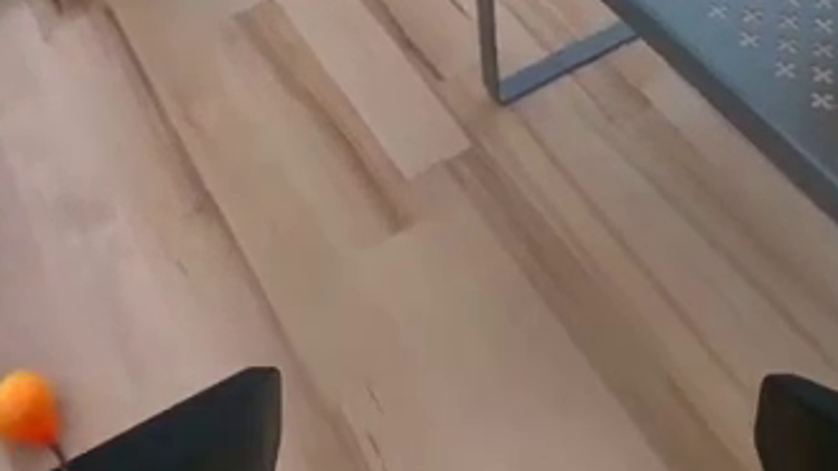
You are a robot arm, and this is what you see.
Relative to the gripper, which way, left or right in the camera view, is the fruit at x=19, y=403's sideways misalignment? left
For someone behind the camera facing the same way, is the fruit at x=19, y=403 on their left-hand side? yes
